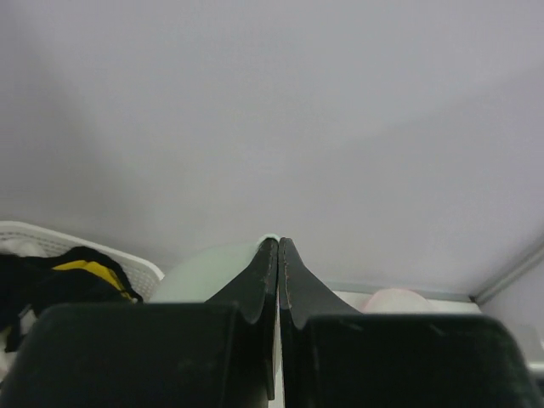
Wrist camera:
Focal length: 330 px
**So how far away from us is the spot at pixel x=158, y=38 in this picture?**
about 410 millimeters

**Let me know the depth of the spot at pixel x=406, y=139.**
about 543 millimeters

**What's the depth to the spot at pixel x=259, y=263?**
about 110 millimeters

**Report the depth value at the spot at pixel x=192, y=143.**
about 514 millimeters

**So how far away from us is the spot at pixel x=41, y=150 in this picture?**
about 501 millimeters

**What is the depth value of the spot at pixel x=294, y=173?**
about 573 millimeters

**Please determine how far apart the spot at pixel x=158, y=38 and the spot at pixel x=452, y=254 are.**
about 754 millimeters

